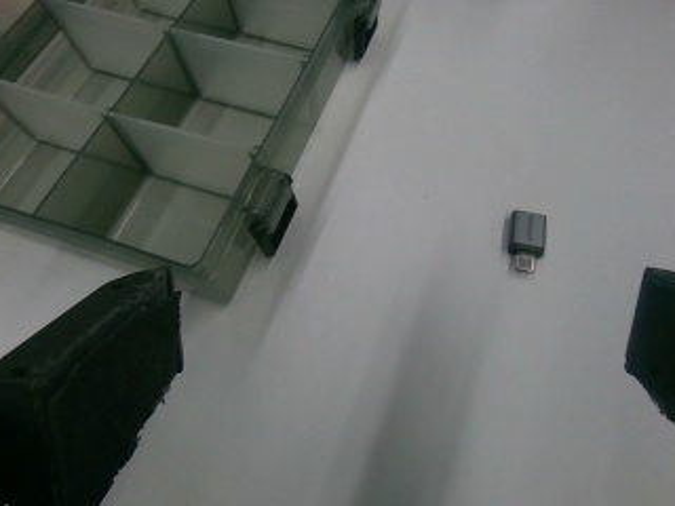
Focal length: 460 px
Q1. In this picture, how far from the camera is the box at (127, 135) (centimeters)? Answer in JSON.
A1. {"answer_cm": 18.9}

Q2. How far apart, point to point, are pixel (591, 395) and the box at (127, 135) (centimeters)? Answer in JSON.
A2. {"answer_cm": 20.9}

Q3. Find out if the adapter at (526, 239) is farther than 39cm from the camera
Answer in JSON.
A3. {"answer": false}

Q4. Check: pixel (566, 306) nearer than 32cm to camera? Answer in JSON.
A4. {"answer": true}

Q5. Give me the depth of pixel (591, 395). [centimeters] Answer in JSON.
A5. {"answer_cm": 16.9}

